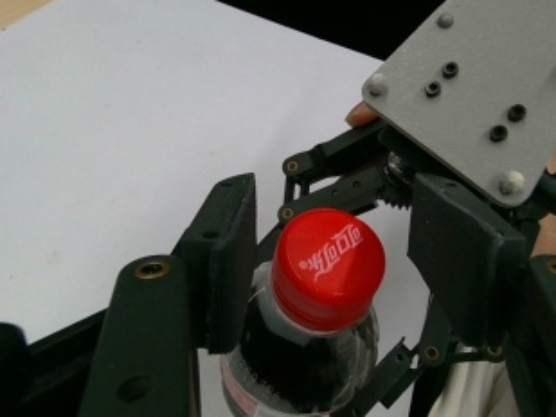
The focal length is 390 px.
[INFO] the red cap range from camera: 0.109 m
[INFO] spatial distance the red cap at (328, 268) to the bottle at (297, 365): 0.038 m
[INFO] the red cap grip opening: 0.030 m
